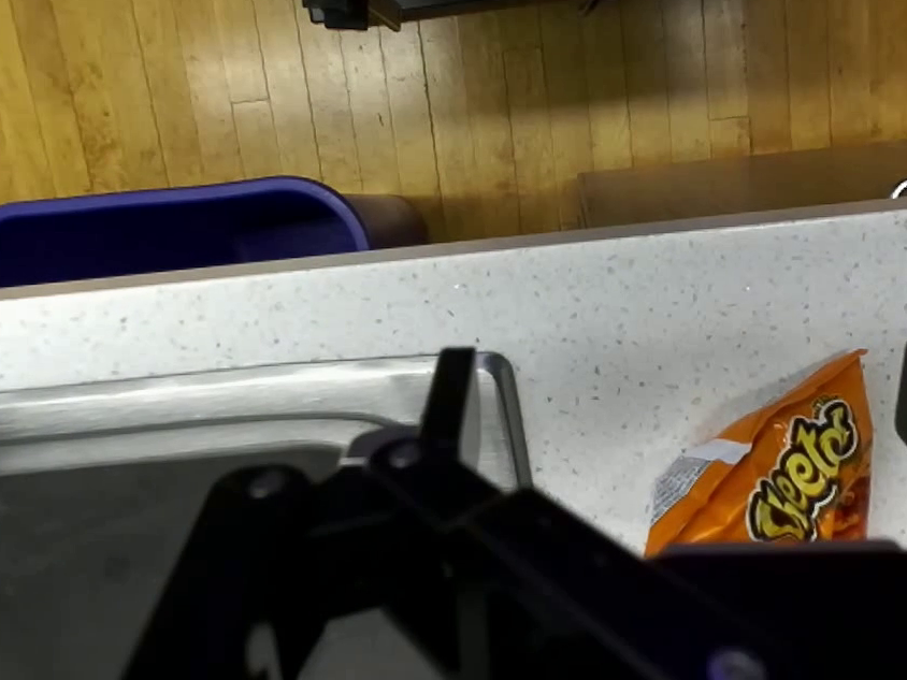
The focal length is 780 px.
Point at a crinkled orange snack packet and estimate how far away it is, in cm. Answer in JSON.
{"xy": [771, 482], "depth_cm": 28.4}
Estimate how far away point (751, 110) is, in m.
1.149
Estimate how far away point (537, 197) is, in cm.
118.2
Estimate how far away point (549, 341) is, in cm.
33.2
